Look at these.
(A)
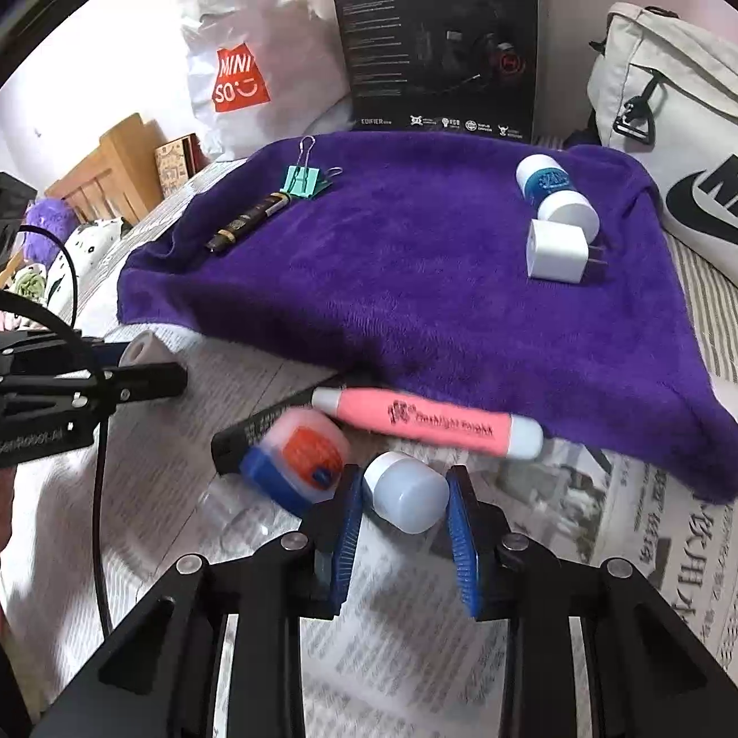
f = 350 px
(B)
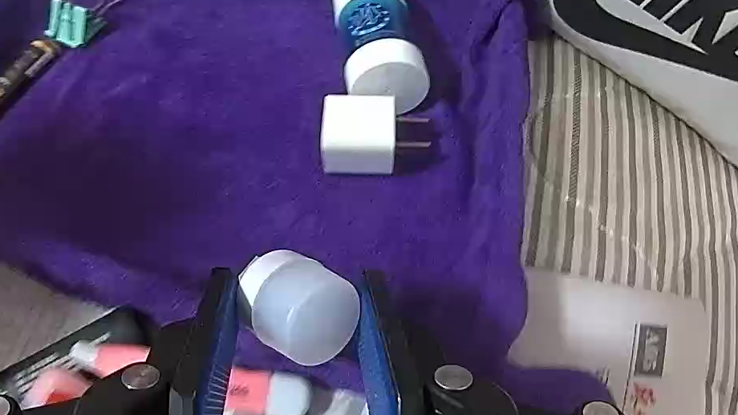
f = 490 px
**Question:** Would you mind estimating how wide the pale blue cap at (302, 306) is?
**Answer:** about 2.9 centimeters

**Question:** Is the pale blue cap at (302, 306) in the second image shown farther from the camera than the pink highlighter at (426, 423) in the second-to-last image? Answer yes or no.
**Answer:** no

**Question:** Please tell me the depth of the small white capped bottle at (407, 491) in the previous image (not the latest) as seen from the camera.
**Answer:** about 10.1 centimeters

